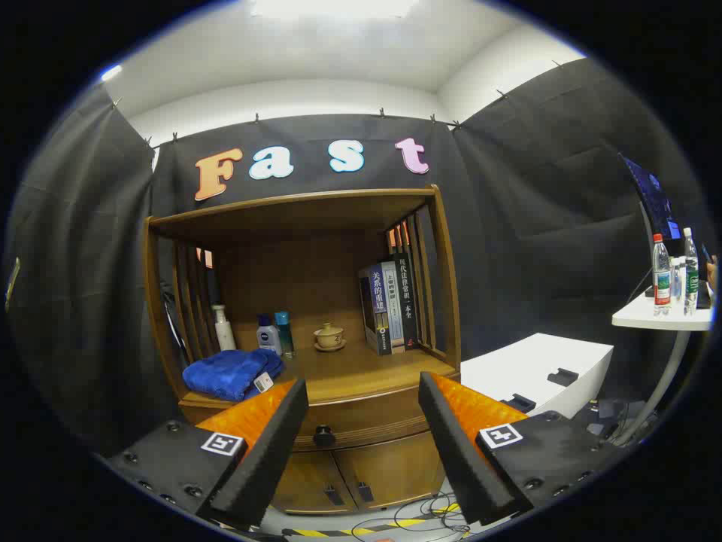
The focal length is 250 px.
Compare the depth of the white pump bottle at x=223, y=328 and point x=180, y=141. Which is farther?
point x=180, y=141

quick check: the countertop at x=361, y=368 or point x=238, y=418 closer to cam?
point x=238, y=418

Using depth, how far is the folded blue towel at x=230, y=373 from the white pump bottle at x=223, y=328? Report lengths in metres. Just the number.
0.258

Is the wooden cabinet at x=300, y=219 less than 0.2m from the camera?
No.

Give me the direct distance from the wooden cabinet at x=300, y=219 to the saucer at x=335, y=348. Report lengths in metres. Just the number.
0.404

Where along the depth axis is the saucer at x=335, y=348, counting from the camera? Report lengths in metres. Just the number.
0.650

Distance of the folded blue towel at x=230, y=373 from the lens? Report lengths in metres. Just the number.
0.366

